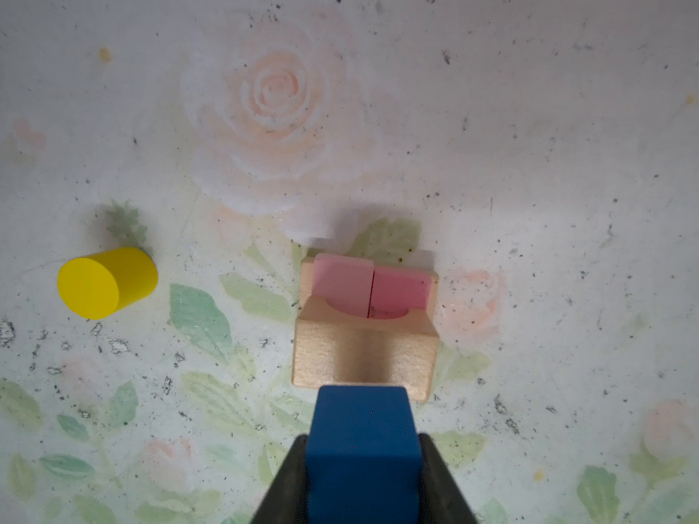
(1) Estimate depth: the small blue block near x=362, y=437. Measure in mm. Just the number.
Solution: 82
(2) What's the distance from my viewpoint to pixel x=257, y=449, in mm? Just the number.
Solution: 208
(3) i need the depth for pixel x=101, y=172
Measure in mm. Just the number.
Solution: 177
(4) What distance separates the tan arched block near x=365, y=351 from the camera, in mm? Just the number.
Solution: 125
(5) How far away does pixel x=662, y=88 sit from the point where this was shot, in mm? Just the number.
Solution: 153
